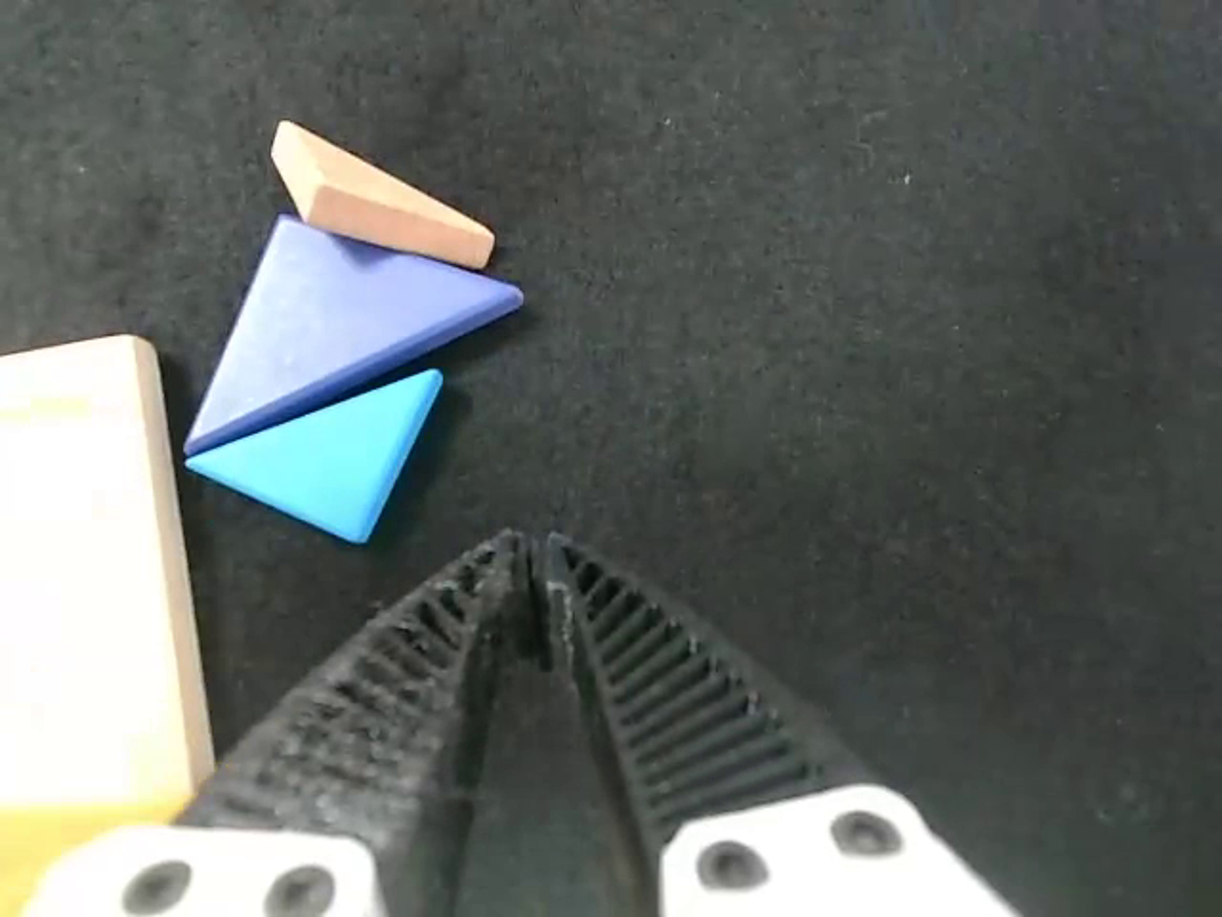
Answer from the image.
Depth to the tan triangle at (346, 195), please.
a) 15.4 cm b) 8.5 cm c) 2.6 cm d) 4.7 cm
a)
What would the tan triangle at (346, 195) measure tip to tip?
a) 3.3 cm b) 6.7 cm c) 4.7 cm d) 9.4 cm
c)
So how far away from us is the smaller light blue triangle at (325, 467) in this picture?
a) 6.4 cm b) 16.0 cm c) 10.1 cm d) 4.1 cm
b)
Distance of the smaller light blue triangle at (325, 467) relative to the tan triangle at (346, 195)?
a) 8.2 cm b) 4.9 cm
b)
